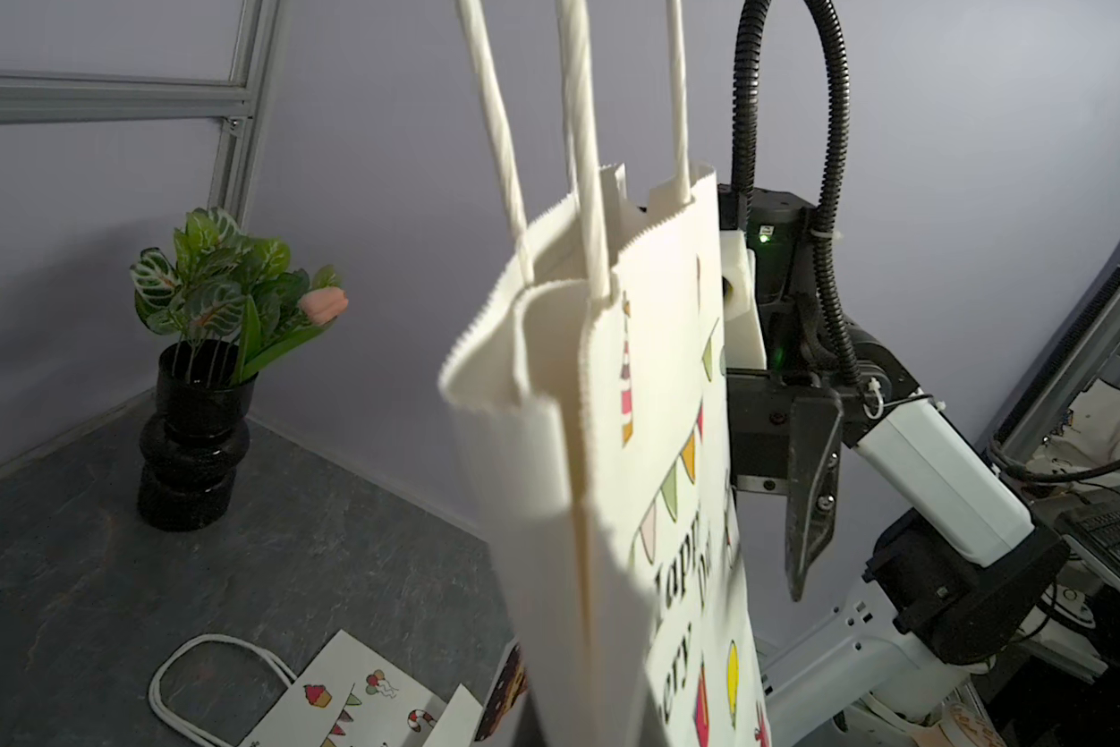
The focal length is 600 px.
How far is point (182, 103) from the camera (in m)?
0.678
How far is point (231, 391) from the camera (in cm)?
62.6
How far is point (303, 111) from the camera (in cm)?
76.9
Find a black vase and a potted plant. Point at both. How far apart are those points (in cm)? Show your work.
Black vase: at (197, 429), depth ≈ 62.6 cm
Potted plant: at (238, 310), depth ≈ 61.8 cm
Gap in the image plane ≈ 12.5 cm
Depth gap = 62.6 - 61.8 = 0.8 cm
Distance = √(gap in the image plane² + depth gap²) = √(12.5² + 0.8²) = 12.5 cm
